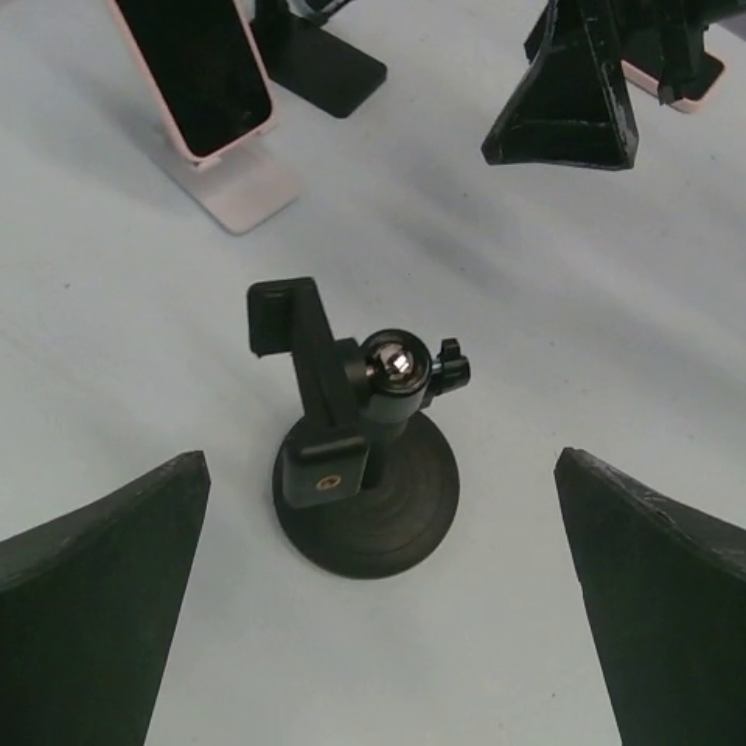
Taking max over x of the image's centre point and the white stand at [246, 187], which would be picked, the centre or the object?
the centre

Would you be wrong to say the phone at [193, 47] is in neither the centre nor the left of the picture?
yes

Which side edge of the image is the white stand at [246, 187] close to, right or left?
left

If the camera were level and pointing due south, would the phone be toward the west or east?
east

